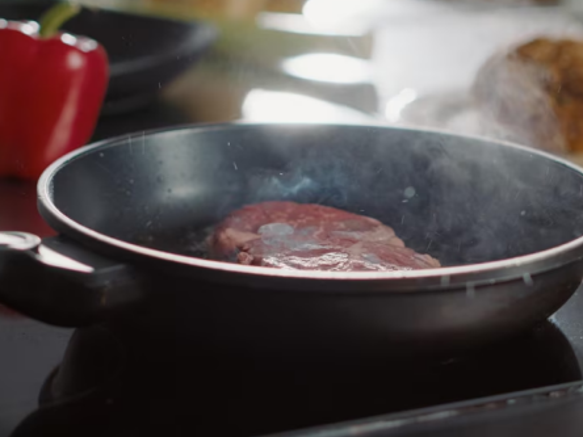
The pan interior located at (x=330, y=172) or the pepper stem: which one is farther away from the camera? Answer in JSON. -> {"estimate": "pepper stem"}
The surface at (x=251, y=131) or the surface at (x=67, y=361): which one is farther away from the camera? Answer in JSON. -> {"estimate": "surface at (x=251, y=131)"}
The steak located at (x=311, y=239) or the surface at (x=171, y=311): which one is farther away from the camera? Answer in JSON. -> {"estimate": "steak located at (x=311, y=239)"}
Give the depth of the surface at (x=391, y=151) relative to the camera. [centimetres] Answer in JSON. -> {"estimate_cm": 73.9}
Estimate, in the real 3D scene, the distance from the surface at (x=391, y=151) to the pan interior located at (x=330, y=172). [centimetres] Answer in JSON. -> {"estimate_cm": 3.8}
